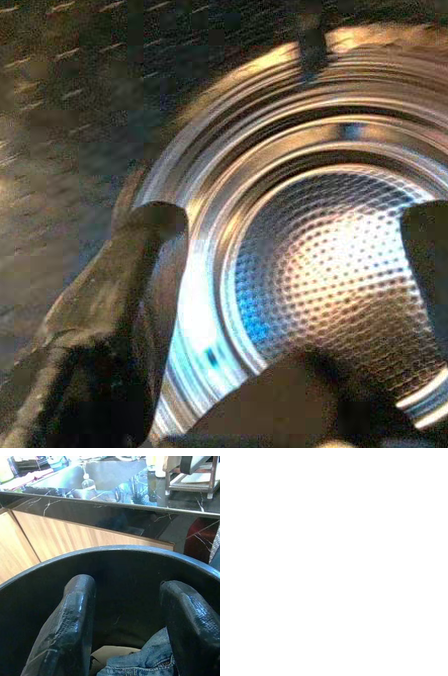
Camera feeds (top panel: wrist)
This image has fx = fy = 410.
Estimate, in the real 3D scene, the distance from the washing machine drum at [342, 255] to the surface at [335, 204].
6.8 cm
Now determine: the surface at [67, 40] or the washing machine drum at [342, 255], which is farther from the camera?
The washing machine drum at [342, 255], by depth.
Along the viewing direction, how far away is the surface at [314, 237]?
Around 54.5 cm.
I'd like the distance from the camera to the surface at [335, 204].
Roughly 53.6 cm.
